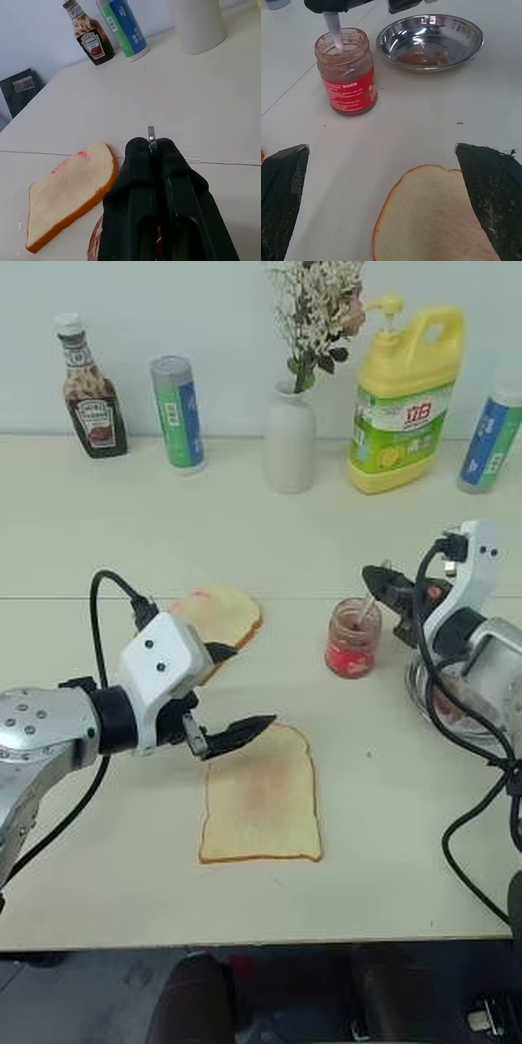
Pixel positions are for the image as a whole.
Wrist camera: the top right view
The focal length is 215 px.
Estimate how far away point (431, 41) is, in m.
0.31
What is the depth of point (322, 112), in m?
0.26
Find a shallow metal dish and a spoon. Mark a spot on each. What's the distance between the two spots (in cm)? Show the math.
Shallow metal dish: pixel (430, 40), depth ≈ 31.5 cm
Spoon: pixel (333, 29), depth ≈ 19.9 cm
Difference across the image ≈ 13.2 cm
Depth difference = 31.5 - 19.9 = 11.6 cm
Total distance = √(difference across the image² + depth difference²) = √(13.2² + 11.6²) = 17.6 cm
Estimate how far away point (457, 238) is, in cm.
14.4
